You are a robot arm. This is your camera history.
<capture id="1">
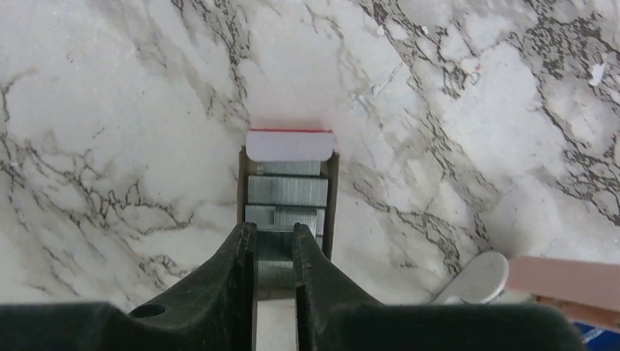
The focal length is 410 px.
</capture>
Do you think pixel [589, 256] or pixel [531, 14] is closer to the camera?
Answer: Pixel [531, 14]
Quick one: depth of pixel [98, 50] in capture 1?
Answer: 16.1 centimetres
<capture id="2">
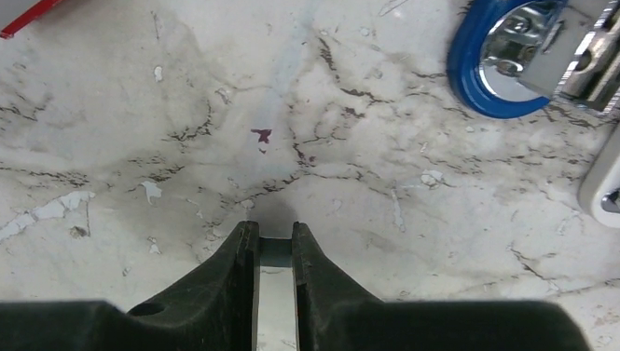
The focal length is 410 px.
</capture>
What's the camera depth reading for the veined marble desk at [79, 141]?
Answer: 13.5 centimetres
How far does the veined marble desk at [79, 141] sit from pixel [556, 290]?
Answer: 19.9 centimetres
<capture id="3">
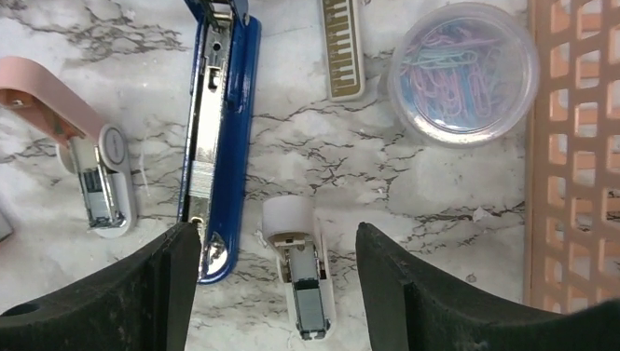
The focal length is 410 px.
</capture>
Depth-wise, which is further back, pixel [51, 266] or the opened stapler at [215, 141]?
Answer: Pixel [51, 266]
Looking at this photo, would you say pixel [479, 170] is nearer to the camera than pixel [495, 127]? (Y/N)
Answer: N
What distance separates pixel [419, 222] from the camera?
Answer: 23.1 centimetres
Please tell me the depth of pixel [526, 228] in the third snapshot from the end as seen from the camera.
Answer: 18.9 centimetres
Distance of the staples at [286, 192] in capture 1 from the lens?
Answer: 17.2 centimetres
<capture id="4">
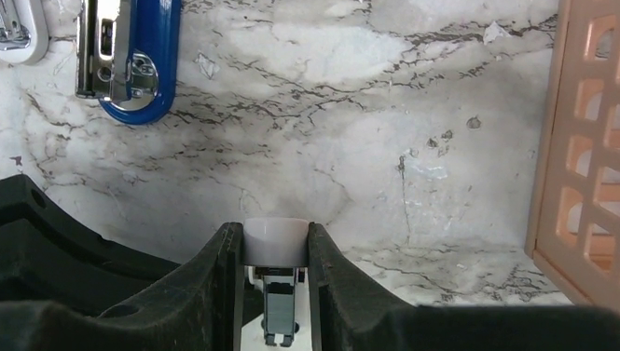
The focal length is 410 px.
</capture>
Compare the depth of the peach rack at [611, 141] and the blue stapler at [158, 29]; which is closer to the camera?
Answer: The peach rack
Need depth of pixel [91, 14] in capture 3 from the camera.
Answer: 22.5 centimetres
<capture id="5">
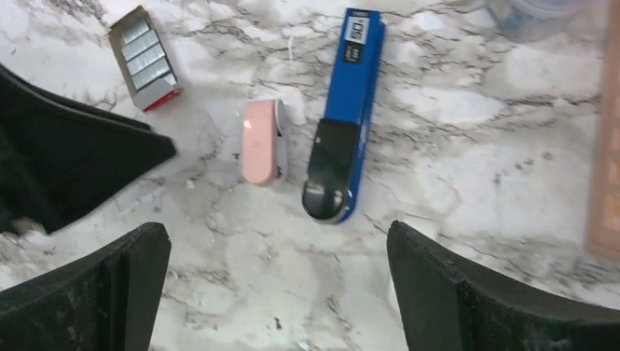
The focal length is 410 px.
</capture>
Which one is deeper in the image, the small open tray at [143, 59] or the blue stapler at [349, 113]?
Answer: The small open tray
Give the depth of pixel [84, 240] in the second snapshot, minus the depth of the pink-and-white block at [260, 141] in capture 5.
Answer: -12.8 centimetres
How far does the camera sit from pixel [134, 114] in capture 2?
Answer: 13.1 centimetres
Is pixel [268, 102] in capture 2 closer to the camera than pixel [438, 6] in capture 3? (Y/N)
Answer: Y
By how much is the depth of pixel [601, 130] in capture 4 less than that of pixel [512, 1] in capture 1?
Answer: 2.1 centimetres
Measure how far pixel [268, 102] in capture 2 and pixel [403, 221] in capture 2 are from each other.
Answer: 6.9 centimetres
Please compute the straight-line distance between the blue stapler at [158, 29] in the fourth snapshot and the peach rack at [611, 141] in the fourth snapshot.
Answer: 17.6 centimetres
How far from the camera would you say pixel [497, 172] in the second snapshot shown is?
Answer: 14.7 centimetres
